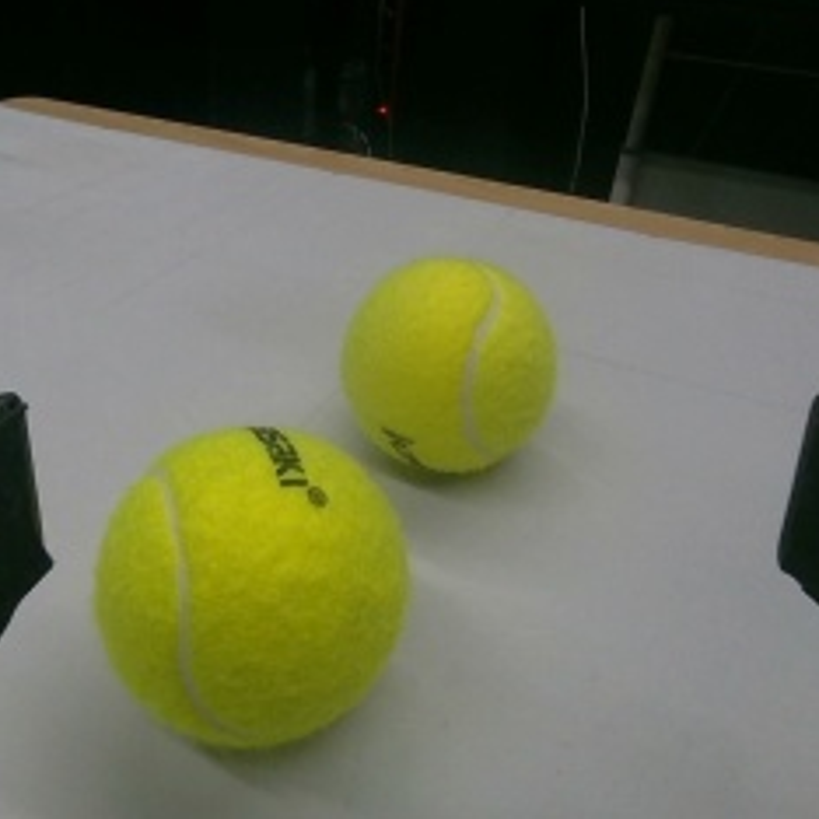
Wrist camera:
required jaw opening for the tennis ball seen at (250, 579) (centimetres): 6
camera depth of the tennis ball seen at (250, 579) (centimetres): 14
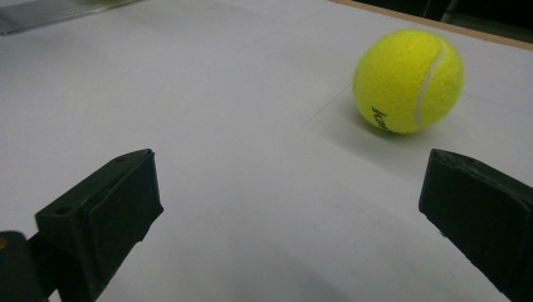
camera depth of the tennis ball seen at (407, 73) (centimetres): 15
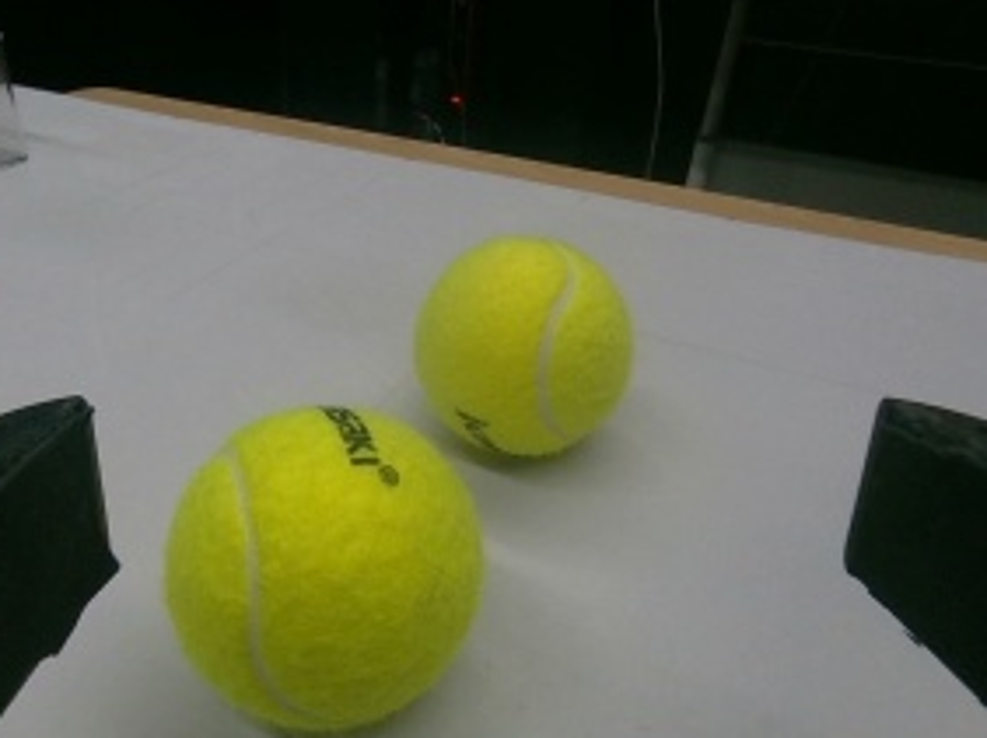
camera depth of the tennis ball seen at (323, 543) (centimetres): 13
